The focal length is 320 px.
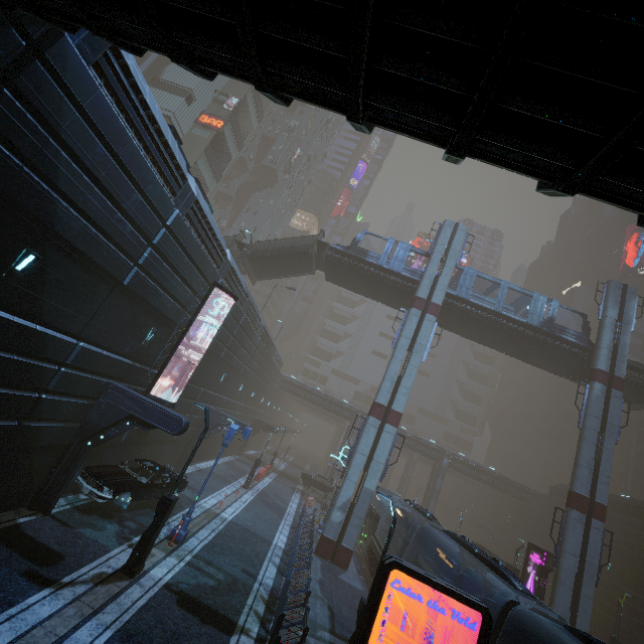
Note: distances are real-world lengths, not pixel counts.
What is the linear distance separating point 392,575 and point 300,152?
62455 millimetres

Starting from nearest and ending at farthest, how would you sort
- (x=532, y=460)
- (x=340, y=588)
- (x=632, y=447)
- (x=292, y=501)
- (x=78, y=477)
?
(x=78, y=477) < (x=340, y=588) < (x=292, y=501) < (x=632, y=447) < (x=532, y=460)

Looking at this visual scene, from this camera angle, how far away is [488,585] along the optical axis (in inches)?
1008

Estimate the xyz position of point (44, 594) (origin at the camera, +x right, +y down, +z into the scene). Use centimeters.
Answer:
(-728, 715, 845)

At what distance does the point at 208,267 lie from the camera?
1652 cm

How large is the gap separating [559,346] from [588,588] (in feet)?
51.8

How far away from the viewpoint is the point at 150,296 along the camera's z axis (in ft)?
43.3

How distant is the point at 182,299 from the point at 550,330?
2695 centimetres

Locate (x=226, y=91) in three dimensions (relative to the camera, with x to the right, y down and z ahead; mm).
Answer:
(-11896, -28889, 40281)

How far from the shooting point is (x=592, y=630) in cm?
3059

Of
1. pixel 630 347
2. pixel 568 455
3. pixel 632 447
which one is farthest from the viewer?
pixel 568 455

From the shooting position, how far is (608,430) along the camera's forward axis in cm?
2241

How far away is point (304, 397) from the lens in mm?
49594

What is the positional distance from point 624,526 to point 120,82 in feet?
164

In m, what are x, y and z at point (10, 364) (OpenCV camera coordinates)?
(-8.61, 1.18, 8.90)

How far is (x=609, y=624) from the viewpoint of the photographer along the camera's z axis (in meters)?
29.2

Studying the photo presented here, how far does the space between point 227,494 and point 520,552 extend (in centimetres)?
4270

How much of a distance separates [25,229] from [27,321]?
2.59 metres

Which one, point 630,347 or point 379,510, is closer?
point 379,510

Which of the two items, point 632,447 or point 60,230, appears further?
point 632,447

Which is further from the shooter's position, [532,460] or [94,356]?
[532,460]

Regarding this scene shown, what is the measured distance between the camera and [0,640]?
689 centimetres

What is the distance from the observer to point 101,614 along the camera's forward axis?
28.5ft
